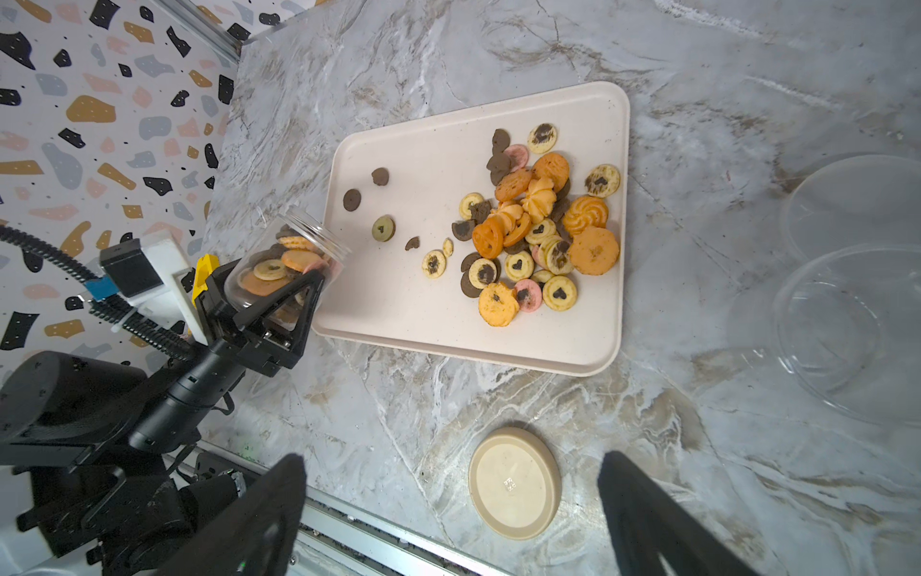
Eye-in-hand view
Working left-to-right across the frame, which of the jar at [284, 258] and the round beige lid at [515, 482] gets handled last, the jar at [284, 258] or the round beige lid at [515, 482]? Answer in JSON.
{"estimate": "the round beige lid"}

To put the round beige lid at [515, 482] on the opposite side of the jar at [284, 258] in the camera's view, should it be moved left or right? Answer in JSON.
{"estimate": "left"}

